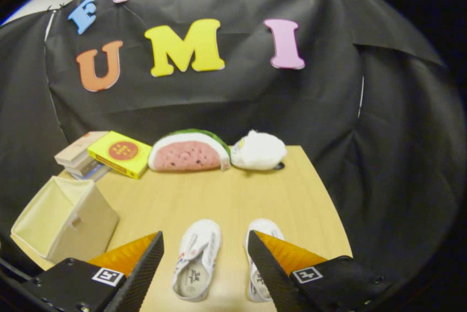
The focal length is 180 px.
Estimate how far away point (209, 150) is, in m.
0.602
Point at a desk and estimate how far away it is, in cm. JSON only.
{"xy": [182, 196], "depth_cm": 52.4}
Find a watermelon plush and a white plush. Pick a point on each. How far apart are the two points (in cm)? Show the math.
Watermelon plush: at (188, 152), depth ≈ 59.7 cm
White plush: at (258, 150), depth ≈ 56.2 cm
Offset across the image ≈ 23.1 cm
Depth offset = 59.7 − 56.2 = 3.5 cm
Total distance = √(offset across the image² + depth offset²) = √(23.1² + 3.5²) = 23.4 cm
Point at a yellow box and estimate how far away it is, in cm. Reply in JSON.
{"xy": [122, 153], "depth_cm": 64.8}
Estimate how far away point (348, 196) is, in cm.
69.9
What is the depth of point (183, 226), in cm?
41.2
